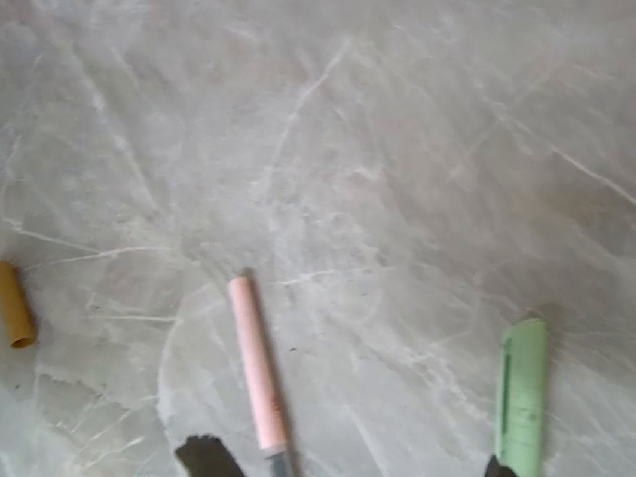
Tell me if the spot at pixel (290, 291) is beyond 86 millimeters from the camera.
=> Yes.
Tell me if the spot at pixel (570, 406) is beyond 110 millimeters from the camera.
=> Yes.
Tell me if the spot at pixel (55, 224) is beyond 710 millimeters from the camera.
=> No.
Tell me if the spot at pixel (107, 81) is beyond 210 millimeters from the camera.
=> Yes.
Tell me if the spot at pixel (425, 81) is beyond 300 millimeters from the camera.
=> No.
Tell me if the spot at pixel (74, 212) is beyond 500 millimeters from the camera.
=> No.
